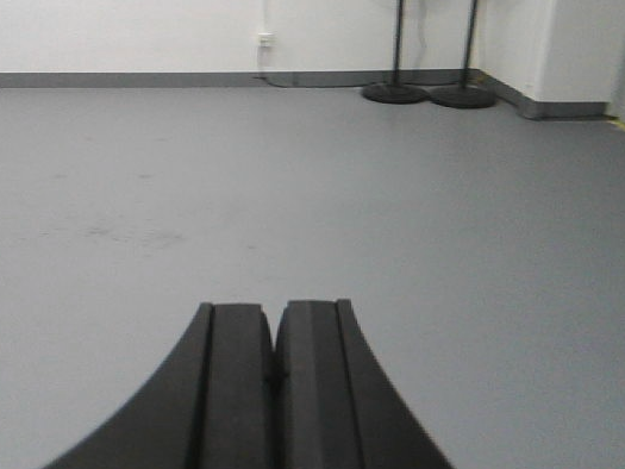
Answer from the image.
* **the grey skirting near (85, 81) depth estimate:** 3.59 metres
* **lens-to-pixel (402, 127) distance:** 3.08 metres
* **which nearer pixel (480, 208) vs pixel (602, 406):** pixel (602, 406)
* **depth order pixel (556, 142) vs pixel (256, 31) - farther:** pixel (256, 31)
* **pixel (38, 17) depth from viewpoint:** 3.38 metres
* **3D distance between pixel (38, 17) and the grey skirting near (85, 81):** 0.45 metres
